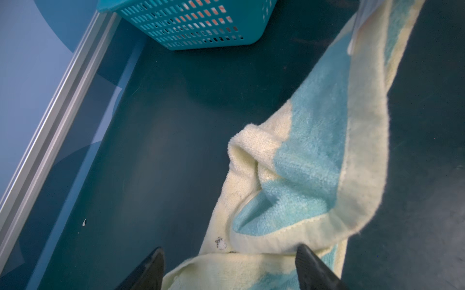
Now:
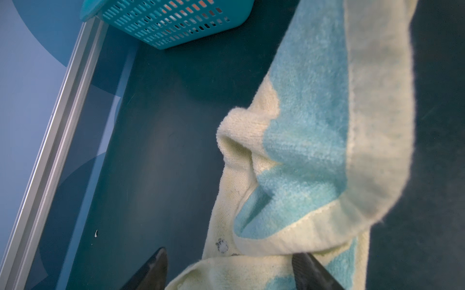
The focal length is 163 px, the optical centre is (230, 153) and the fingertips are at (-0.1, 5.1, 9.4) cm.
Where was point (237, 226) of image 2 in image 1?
[236, 224]
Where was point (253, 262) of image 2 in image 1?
[249, 258]
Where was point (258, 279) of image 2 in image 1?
[252, 275]
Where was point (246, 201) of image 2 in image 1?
[246, 204]
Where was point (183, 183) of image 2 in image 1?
[183, 181]
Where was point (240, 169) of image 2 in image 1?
[244, 176]
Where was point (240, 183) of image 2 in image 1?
[243, 188]
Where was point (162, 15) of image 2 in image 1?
[181, 22]
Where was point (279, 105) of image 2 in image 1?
[289, 132]
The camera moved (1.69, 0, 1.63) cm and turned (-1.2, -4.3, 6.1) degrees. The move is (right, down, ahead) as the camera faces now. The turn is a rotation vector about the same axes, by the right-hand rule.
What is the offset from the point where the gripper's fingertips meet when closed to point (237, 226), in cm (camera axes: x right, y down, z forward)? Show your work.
In image 1: (236, 224)
Lens distortion: small
Corrected for the turn = (236, 224) rotated by (1.2, 4.3, -6.1) degrees = (256, 219)
Disparity in x = 256 − 237 = 19 px
Pixels from centre = 256 − 230 = 26 px
Depth = (focal length × move right − pixels from centre × move ahead) ÷ disparity = (163 × 1.69 − 26 × 1.63) ÷ 19 = (275.47 − 42.38) ÷ 19 = 233.09 ÷ 19 = 12.3 cm
Right of the camera ≈ 0.6 cm
Down from the camera ≈ 5.1 cm
Offset = (right, down, depth) − fingertips = (0.6, 5.1, 12.3) − (-0.1, 5.1, 9.4) = (0.7, 0.0, 2.9) cm
Between the fingers? no
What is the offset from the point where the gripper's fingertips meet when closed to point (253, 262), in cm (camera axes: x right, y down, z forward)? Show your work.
In image 1: (249, 258)
Lens distortion: small
Corrected for the turn = (249, 258) rotated by (1.2, 4.3, -6.1) degrees = (272, 251)
Disparity in x = 272 − 253 = 19 px
Pixels from centre = 272 − 230 = 42 px
Depth = (focal length × move right − pixels from centre × move ahead) ÷ disparity = (163 × 1.69 − 42 × 1.63) ÷ 19 = (275.47 − 68.46) ÷ 19 = 207.01 ÷ 19 = 10.9 cm
Right of the camera ≈ 1.6 cm
Down from the camera ≈ 6.8 cm
Offset = (right, down, depth) − fingertips = (1.6, 6.8, 10.9) − (-0.1, 5.1, 9.4) = (1.7, 1.7, 1.5) cm
Between the fingers? no
